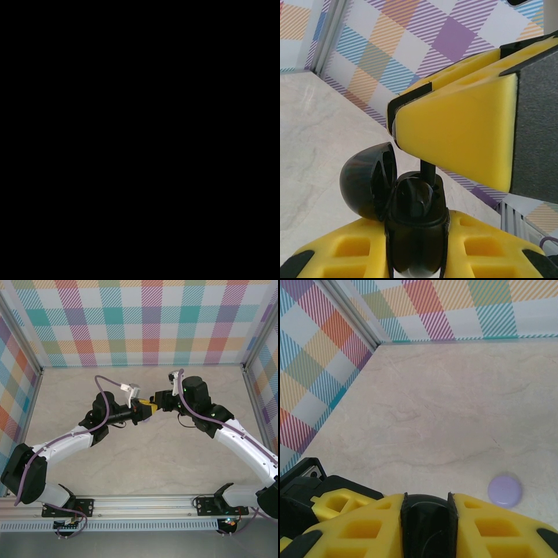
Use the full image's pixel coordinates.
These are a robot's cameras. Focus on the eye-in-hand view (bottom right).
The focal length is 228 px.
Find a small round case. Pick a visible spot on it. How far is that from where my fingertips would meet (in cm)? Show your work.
Where the fingertips would meet: pixel (427, 505), depth: about 9.3 cm
Small round case: pixel (506, 490), depth: about 34.4 cm
Forward = object depth - fingertip depth = 34.4 - 9.3 = 25.1 cm
Right of the fingertips: about 12.3 cm
Down from the fingertips: about 7.1 cm
Total distance = sqrt(forward^2 + right^2 + down^2) = sqrt(25.1^2 + 12.3^2 + 7.1^2) = 28.8 cm
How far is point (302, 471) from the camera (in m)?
0.155
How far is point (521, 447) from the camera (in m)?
0.388
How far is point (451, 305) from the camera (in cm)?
56.3
